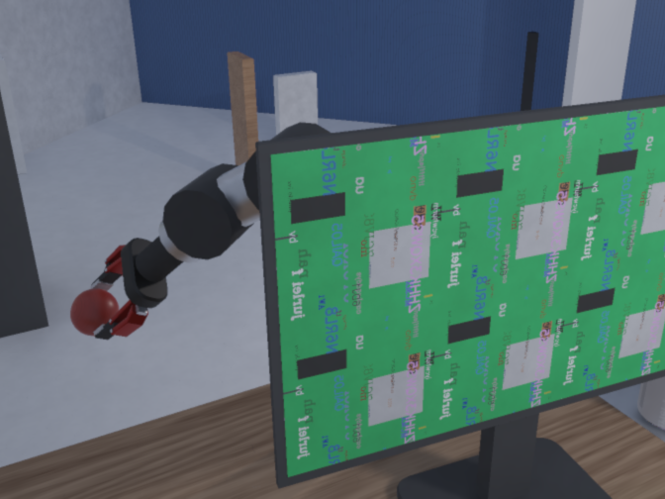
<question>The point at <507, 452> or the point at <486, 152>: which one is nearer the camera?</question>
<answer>the point at <486, 152></answer>
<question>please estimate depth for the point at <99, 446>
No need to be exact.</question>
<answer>95 cm</answer>
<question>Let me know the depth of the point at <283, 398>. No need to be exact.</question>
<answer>65 cm</answer>
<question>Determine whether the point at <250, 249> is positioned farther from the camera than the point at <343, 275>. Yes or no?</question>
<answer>yes</answer>
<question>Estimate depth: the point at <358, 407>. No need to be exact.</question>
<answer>68 cm</answer>
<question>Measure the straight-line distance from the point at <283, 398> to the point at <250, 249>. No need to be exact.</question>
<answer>232 cm</answer>
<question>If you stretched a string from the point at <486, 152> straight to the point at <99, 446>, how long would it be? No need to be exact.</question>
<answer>62 cm</answer>
